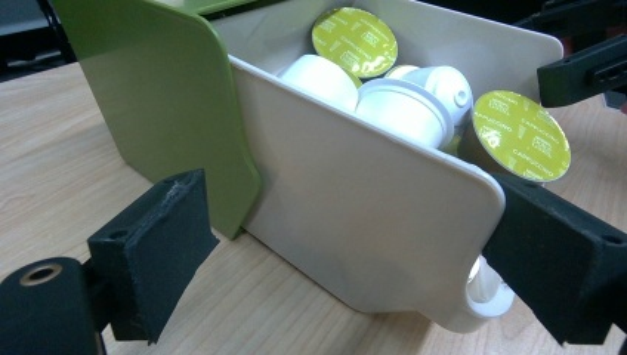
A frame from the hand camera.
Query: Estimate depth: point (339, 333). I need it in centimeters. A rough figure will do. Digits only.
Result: 16
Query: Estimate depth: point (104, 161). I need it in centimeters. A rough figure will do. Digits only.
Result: 24
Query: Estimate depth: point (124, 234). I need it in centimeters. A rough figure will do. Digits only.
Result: 6
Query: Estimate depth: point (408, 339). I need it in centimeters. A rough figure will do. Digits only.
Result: 16
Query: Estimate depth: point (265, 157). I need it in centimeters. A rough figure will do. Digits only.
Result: 14
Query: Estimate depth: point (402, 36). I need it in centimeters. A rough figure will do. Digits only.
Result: 20
